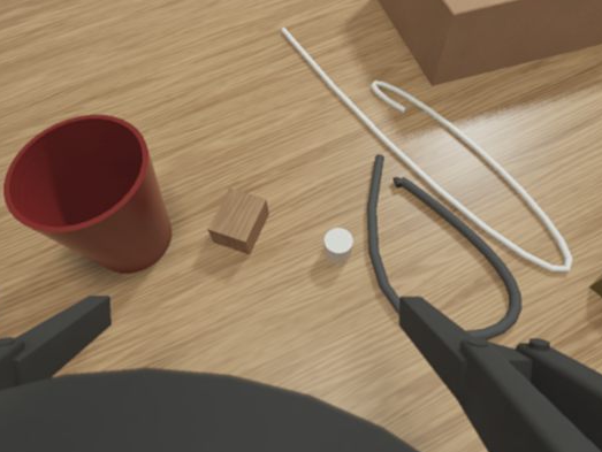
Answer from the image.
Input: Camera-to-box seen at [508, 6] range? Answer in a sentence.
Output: The estimated depth of the box seen at [508, 6] from the camera is 29.4 centimetres.
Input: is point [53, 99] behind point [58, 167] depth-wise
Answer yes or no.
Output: yes
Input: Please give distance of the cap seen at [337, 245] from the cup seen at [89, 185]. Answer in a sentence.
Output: The segment joining the cap seen at [337, 245] and the cup seen at [89, 185] has a length of 16.2 centimetres.
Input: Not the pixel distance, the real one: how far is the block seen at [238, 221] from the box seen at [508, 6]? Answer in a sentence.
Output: A straight line from the block seen at [238, 221] to the box seen at [508, 6] would be 23.5 centimetres long.
